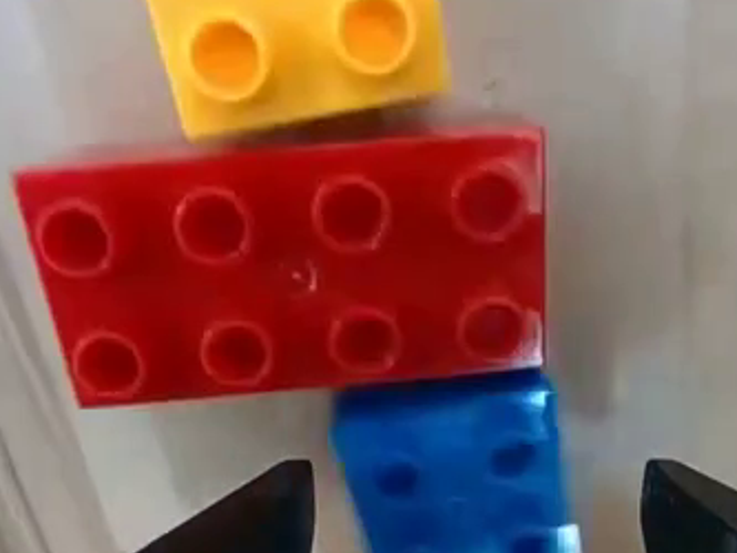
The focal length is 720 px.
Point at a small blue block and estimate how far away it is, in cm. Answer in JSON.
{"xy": [450, 487], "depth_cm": 9.8}
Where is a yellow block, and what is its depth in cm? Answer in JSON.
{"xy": [297, 47], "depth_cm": 7.7}
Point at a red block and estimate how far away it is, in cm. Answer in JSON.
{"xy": [286, 266], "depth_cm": 8.5}
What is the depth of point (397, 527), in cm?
10.1
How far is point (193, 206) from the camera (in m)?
0.08
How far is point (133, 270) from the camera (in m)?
0.08
